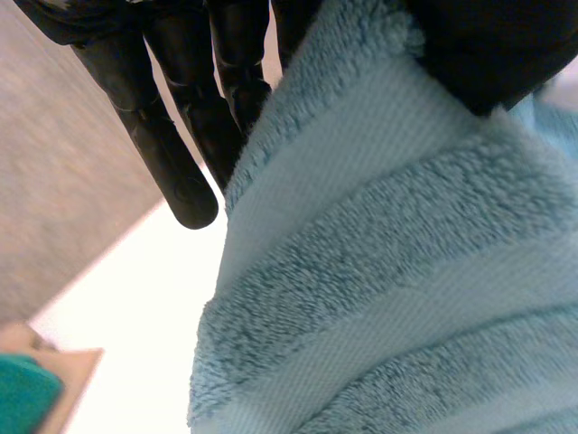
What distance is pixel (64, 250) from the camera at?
0.621 metres
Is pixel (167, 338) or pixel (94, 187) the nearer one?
pixel (167, 338)
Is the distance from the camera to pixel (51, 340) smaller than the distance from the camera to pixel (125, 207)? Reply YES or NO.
YES
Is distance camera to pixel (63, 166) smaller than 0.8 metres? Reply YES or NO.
YES
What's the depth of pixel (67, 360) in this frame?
0.396 metres
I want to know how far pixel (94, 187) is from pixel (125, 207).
0.064 metres
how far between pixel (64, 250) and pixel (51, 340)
0.173 metres
